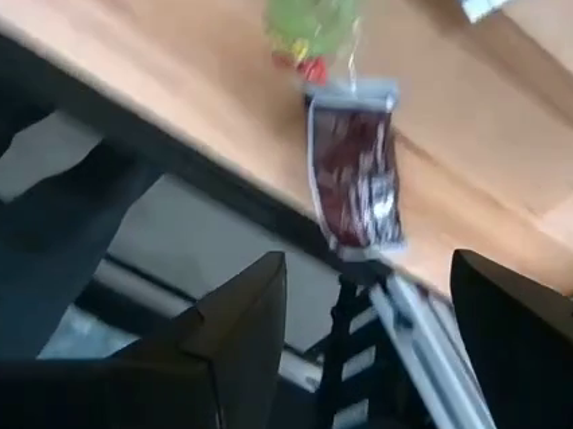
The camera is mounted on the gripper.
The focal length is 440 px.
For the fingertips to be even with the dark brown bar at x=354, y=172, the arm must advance 0.03 metres.
